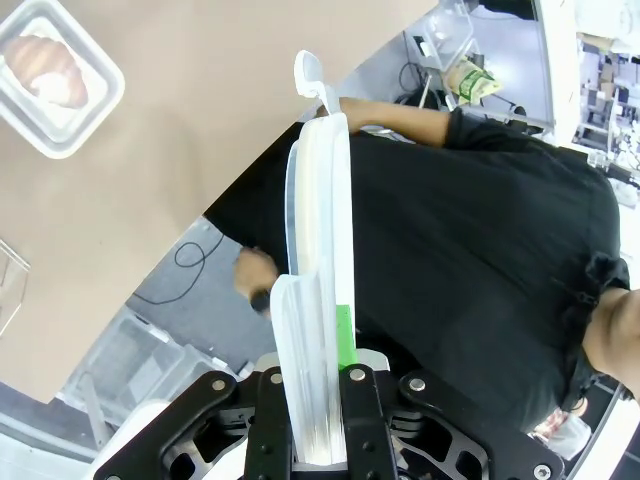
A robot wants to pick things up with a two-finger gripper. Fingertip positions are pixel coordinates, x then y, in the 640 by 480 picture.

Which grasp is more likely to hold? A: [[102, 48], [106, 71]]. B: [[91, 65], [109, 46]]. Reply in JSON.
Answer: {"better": "B", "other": "too_narrow"}

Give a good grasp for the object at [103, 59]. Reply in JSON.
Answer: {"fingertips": [[94, 68], [113, 51]]}

